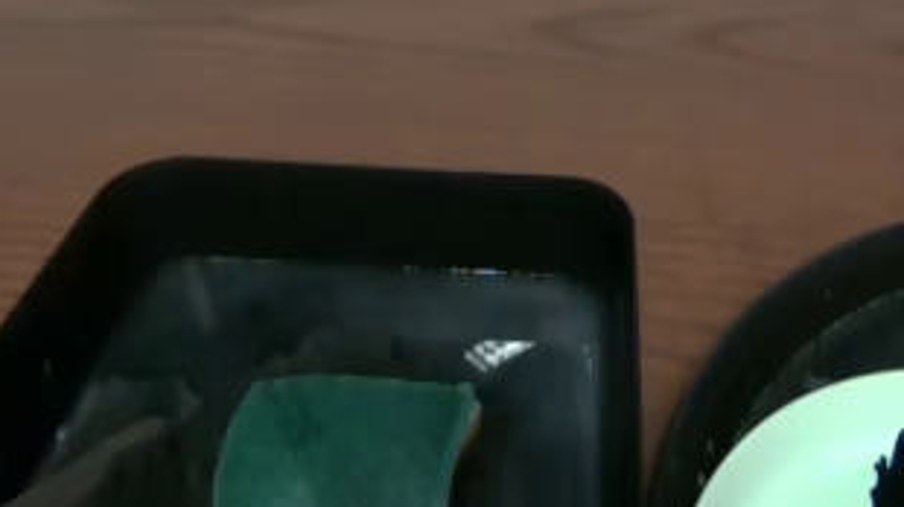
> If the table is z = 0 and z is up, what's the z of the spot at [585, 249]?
1.8 centimeters
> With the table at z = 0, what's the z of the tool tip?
16.1 centimeters
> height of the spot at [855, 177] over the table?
0.0 centimeters
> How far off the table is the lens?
24.2 centimeters
